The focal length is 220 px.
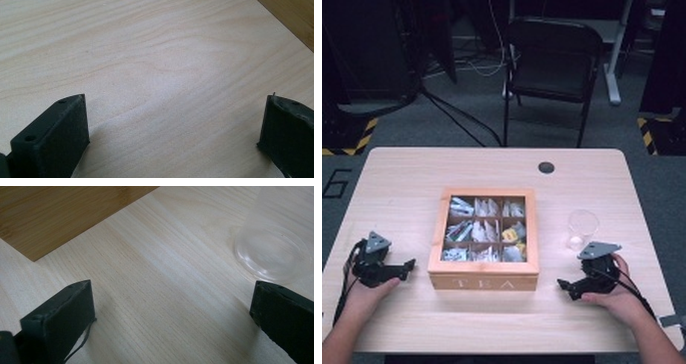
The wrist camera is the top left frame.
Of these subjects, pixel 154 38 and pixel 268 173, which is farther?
pixel 154 38

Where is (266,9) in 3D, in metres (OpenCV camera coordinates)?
(0.070, -0.051, 0.143)

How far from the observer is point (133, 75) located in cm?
11.8

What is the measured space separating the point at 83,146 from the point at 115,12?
88 mm

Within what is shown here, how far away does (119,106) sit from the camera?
0.356 ft

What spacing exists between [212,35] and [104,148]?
0.288ft

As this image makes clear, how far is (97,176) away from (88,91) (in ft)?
0.139

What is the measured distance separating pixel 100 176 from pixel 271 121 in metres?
0.072

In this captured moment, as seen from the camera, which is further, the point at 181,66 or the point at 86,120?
the point at 181,66

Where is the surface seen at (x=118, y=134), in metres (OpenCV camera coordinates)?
(-0.018, 0.021, 0.101)

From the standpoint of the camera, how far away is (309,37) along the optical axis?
0.124 metres

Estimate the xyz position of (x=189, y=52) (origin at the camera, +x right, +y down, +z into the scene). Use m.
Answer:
(0.018, -0.020, 0.126)

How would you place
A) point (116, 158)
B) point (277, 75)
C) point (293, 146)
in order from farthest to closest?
point (277, 75) > point (116, 158) > point (293, 146)

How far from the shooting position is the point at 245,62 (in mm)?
122

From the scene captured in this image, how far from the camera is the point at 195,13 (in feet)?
0.464

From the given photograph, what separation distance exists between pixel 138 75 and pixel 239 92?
5.3 centimetres

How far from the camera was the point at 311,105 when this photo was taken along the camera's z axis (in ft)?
0.358

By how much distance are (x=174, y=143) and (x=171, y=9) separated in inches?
3.44

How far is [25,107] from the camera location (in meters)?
0.108

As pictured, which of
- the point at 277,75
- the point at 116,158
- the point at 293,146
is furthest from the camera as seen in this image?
the point at 277,75

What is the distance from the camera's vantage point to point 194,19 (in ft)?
0.456

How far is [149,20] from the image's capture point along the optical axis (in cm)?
13.9
